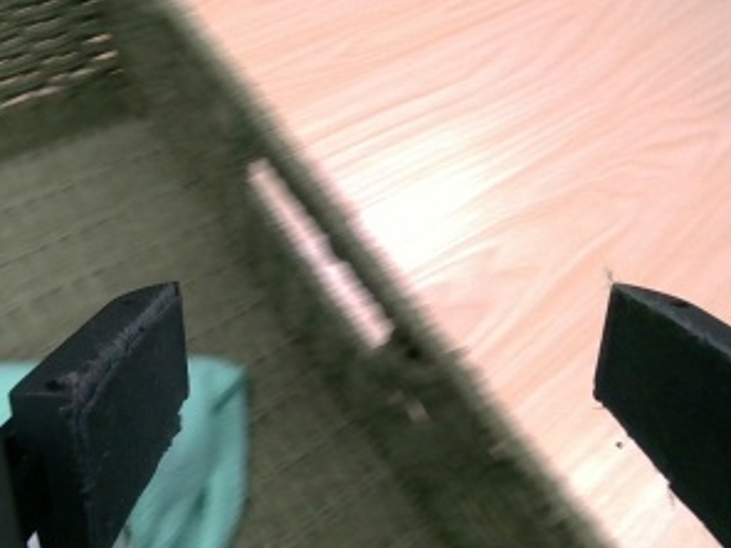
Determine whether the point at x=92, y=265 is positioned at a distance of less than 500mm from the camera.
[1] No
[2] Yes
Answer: [2]
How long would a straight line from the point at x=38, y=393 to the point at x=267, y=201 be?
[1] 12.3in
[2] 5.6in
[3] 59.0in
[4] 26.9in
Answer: [2]
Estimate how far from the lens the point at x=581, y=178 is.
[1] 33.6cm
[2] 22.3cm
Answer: [1]
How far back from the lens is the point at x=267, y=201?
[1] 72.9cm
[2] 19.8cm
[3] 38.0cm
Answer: [2]
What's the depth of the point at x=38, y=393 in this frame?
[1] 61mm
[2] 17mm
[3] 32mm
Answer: [1]
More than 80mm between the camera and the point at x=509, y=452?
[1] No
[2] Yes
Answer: [2]
